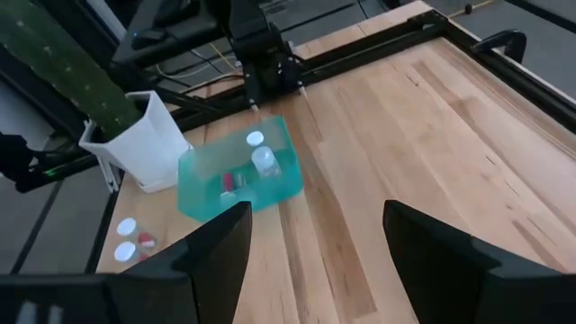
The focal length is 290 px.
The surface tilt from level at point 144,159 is 85 deg.
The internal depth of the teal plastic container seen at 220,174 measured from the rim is 58 millimeters.
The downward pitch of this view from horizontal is 46 deg.
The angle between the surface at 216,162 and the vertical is 12 deg.
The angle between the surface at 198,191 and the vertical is 4 deg.
